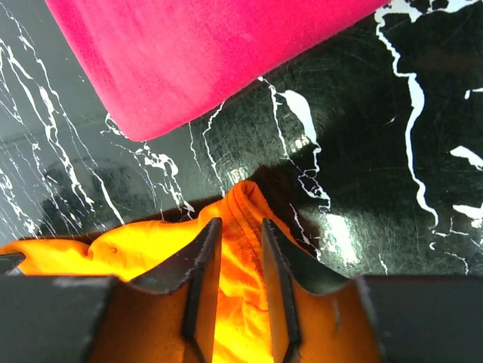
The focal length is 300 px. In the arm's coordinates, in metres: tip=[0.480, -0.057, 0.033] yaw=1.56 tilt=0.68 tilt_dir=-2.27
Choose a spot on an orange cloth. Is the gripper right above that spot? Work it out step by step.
Orange cloth: pixel (131, 249)
Spot straight below the gripper: (250, 215)
Gap right in the picture ≈ -0.122 m
Gap up in the picture ≈ -0.077 m
Picture right, in the arm's axes = (cos(yaw), sin(yaw)) = (cos(1.56), sin(1.56)) = (0.011, 1.000)
Picture up, in the arm's axes = (-sin(yaw), cos(yaw)) = (-1.000, 0.011)
Move = gap right × picture right + gap up × picture up = -0.122 × (0.011, 1.000) + (-0.077) × (-1.000, 0.011) = (0.076, -0.123) m
Goal = tip + move = (0.480, -0.057) + (0.076, -0.123) = (0.556, -0.180) m
Distance to move = √(0.076² + (-0.123)²) = 0.145 m
Lined up (within 0.02 m)? 0.145 ≥ 0.02, so no
